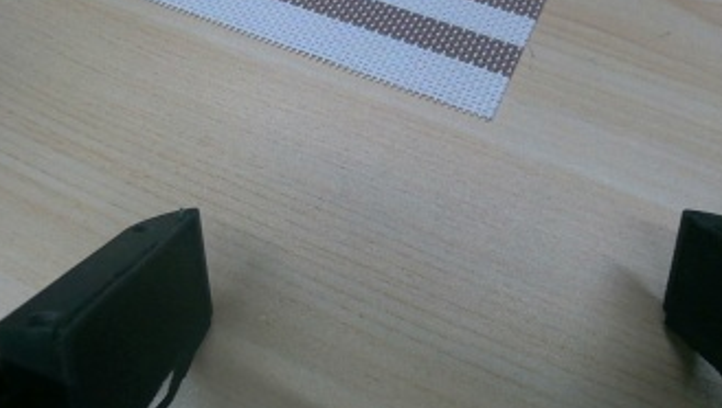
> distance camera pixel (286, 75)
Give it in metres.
0.124
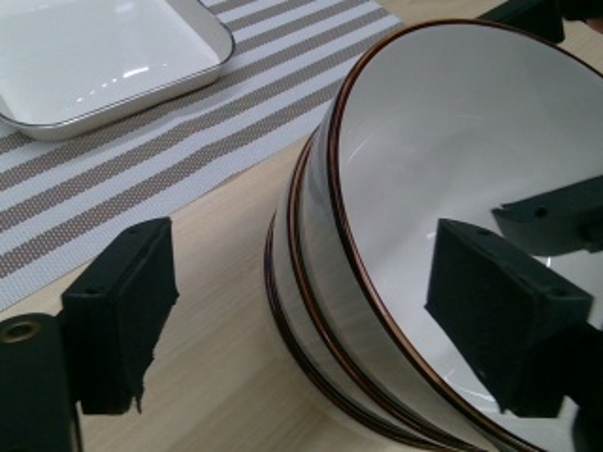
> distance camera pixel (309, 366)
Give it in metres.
0.124
